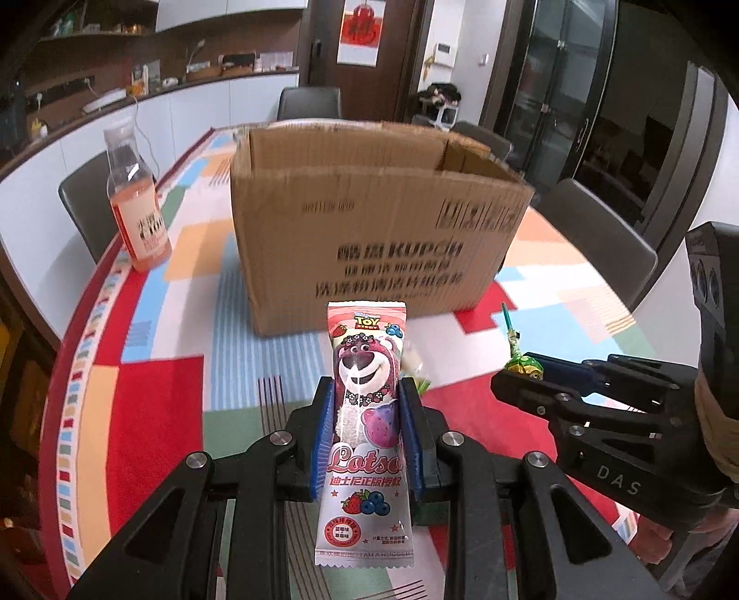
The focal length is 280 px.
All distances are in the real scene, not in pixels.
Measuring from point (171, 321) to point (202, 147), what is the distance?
724mm

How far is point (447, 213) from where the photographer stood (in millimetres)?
189

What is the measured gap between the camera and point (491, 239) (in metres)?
0.221

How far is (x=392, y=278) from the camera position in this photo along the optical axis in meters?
0.227

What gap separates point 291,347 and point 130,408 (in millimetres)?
166

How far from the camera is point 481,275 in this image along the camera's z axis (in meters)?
0.258

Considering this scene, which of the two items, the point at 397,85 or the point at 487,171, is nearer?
the point at 487,171

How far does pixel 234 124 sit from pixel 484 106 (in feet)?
5.675

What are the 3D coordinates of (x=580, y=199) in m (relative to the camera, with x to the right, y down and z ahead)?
(0.568, -0.305, 0.548)

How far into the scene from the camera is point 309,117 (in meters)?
1.349

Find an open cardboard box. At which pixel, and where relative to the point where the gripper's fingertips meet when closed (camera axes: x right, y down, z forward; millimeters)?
(370, 241), offset (3, -85, 62)

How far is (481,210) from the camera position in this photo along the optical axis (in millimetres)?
194

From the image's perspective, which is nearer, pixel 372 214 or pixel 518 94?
pixel 372 214

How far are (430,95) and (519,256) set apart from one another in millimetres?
2123

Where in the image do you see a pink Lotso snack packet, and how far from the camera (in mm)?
[366,434], 107 mm

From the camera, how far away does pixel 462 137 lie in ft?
2.070

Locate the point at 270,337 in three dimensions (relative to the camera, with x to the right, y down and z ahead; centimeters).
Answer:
(-8.7, 2.1, 24.8)

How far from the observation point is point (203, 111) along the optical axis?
129.0 centimetres

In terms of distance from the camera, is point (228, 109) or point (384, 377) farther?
point (228, 109)
